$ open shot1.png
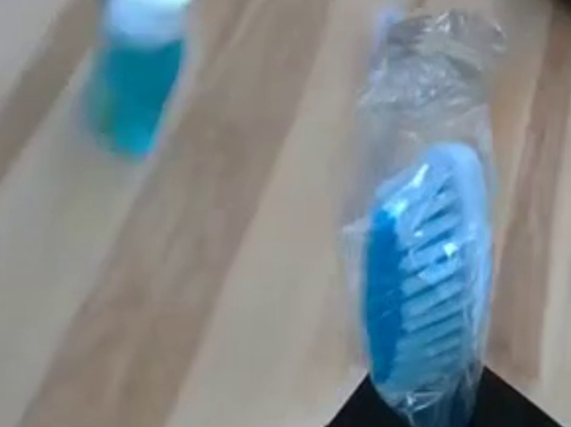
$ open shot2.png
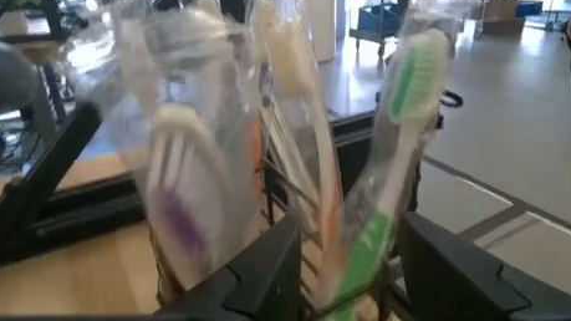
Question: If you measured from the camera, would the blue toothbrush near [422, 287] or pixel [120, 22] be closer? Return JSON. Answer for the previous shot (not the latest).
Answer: {"result": "blue toothbrush near [422, 287]"}

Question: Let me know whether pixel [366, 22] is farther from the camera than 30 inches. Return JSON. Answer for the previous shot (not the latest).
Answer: {"result": false}

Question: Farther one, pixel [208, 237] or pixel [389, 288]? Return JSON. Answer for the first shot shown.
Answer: {"result": "pixel [208, 237]"}

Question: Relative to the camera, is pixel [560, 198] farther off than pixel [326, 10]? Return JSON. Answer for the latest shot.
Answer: {"result": false}

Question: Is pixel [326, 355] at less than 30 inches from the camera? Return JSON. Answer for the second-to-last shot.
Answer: {"result": true}

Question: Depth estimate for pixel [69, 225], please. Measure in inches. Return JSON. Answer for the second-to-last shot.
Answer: {"result_in": 10.1}

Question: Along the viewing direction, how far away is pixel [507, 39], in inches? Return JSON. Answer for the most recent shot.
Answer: {"result_in": 199.7}

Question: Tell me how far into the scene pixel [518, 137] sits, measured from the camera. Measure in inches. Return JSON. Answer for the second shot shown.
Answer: {"result_in": 101.3}

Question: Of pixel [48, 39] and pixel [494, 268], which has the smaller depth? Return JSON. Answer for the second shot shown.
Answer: {"result": "pixel [494, 268]"}

